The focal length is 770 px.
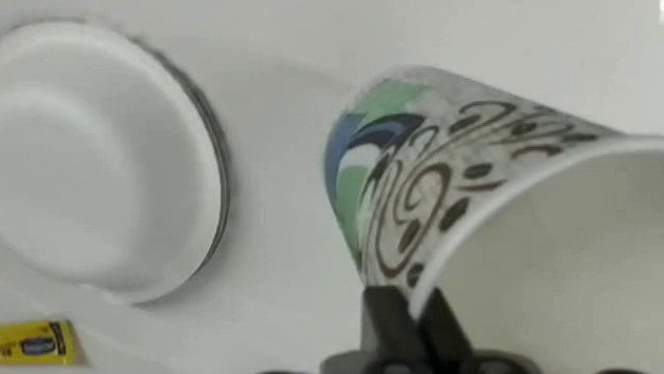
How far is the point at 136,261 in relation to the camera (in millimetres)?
384

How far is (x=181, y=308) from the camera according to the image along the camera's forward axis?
17.17 inches

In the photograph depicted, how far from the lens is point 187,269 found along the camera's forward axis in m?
0.402

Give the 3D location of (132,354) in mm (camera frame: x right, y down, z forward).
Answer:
(-123, 104, 463)

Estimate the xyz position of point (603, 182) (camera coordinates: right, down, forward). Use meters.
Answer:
(0.069, -0.001, 0.203)

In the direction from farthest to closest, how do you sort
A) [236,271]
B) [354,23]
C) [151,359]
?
1. [151,359]
2. [236,271]
3. [354,23]

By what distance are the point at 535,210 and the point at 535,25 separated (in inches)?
5.31

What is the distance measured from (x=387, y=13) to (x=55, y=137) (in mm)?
161

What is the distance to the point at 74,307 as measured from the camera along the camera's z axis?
460 mm

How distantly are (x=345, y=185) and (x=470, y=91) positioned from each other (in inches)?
1.72

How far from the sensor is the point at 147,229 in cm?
36.8

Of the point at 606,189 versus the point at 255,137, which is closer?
the point at 606,189

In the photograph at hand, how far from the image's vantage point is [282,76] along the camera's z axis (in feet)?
1.186

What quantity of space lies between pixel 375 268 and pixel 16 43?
0.268m

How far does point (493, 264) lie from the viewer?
0.717ft

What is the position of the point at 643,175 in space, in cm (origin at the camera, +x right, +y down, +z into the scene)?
(7.5, -0.2, 19.4)

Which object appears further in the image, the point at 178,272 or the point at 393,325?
the point at 178,272

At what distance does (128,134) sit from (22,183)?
0.214 ft

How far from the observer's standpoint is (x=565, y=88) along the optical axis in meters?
0.334

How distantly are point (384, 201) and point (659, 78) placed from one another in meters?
0.182

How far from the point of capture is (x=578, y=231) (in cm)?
21.2

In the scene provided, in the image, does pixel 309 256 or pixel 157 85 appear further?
pixel 309 256

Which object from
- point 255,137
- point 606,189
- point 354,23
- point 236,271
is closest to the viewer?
point 606,189
